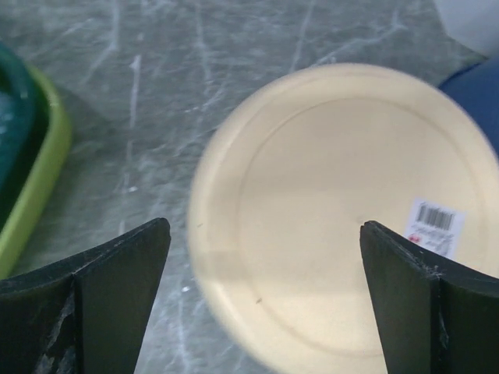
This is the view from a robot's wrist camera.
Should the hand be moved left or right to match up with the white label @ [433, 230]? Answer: right
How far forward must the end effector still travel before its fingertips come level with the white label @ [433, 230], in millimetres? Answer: 27
